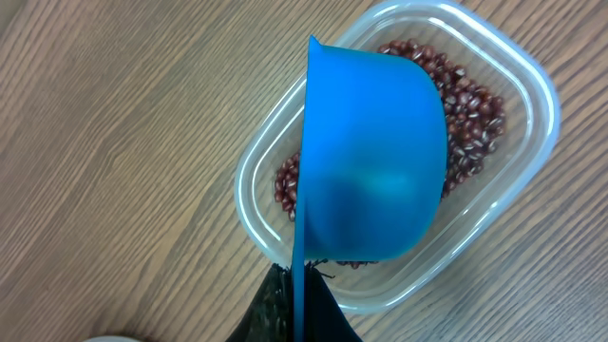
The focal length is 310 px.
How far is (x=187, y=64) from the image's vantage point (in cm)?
25.5

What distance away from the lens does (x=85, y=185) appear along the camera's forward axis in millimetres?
272

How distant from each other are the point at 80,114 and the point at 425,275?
30.4 centimetres

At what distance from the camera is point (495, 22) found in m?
0.213

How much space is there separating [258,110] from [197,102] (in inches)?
2.12

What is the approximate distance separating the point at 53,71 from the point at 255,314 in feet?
1.078

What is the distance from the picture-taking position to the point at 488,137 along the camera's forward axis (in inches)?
6.65

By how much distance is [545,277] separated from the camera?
207mm

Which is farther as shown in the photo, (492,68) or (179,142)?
(179,142)

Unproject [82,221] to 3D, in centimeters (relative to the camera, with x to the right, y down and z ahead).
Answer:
(-19.6, 4.7, 27.2)

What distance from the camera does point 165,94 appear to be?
10.17 inches

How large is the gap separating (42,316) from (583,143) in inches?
18.01

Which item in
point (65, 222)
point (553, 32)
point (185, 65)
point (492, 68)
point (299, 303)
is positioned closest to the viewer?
point (299, 303)

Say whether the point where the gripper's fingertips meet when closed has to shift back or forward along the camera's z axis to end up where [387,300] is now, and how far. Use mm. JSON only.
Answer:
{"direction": "forward", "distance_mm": 60}

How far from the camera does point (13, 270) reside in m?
0.285

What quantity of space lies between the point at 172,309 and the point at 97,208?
0.110m

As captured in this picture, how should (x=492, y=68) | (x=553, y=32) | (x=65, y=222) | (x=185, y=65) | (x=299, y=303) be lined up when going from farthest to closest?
(x=65, y=222) → (x=185, y=65) → (x=553, y=32) → (x=492, y=68) → (x=299, y=303)

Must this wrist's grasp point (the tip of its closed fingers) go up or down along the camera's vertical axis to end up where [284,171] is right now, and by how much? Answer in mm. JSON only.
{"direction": "up", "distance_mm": 34}

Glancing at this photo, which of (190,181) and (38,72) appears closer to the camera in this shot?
(190,181)

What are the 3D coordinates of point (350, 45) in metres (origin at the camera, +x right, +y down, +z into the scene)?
(0.026, -0.065, 0.161)

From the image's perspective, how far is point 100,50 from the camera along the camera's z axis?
270 millimetres

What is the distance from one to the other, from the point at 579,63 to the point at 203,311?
1.073 ft

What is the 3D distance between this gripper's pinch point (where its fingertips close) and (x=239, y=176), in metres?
0.086

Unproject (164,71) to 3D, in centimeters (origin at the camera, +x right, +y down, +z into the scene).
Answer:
(-11.5, -8.3, 25.9)

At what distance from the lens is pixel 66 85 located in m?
0.276

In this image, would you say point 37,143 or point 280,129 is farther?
point 37,143

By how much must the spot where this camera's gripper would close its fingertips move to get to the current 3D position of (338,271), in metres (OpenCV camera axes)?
(0.023, 0.028, 0.095)
